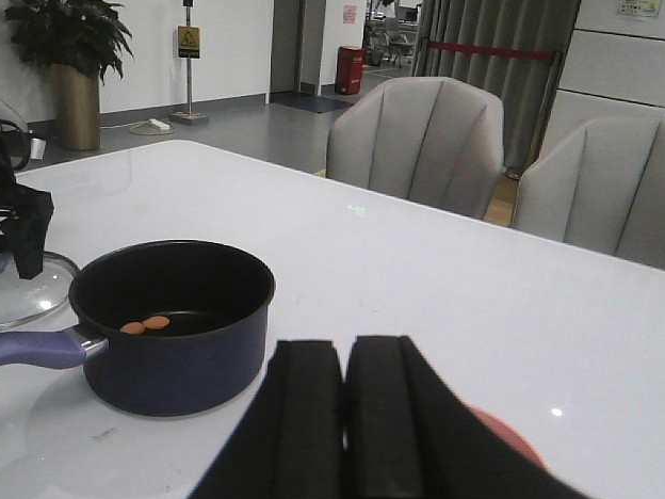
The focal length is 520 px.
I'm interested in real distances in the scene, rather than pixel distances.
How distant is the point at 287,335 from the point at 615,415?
32.6 cm

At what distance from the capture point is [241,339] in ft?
1.404

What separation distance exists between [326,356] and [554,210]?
4.031 feet

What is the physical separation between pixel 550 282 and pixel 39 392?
627mm

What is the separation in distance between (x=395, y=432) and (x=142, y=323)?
48.5 cm

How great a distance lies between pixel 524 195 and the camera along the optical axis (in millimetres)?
1210

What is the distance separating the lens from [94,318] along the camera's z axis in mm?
469

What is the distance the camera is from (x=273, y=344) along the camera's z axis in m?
0.541

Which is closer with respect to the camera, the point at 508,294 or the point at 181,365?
the point at 181,365

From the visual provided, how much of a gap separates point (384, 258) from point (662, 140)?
83.5 cm

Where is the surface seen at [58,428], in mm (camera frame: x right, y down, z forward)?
(-213, 139, 415)

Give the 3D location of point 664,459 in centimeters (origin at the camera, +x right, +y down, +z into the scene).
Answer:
(28.6, 18.0, 46.0)

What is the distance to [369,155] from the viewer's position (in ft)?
4.819

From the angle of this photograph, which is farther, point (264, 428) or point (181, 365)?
point (181, 365)

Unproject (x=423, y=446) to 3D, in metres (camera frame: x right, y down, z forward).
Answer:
(0.016, 0.035, 0.094)

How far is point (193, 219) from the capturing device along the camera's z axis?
0.806m

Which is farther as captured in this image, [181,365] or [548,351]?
[548,351]

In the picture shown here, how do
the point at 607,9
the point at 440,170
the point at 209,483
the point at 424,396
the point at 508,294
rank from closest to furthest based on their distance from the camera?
the point at 209,483 < the point at 424,396 < the point at 508,294 < the point at 440,170 < the point at 607,9

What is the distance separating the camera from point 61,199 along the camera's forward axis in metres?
0.812

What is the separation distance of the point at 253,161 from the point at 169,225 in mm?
360

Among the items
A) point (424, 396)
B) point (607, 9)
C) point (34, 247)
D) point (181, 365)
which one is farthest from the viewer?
point (607, 9)

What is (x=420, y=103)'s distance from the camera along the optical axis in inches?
56.48

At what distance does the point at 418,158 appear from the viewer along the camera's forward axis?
146.0 cm
